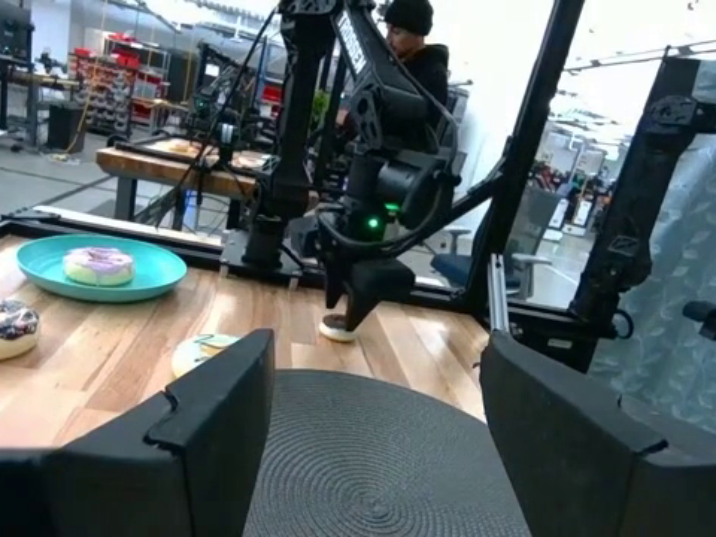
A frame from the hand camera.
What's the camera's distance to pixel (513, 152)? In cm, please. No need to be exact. 73 cm
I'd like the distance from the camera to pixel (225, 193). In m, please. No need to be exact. 1.54 m
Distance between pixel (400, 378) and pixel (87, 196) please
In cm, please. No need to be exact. 360 cm
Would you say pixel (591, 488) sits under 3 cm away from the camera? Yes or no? no
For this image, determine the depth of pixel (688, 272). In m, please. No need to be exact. 1.80 m
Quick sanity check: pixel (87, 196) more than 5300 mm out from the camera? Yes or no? no
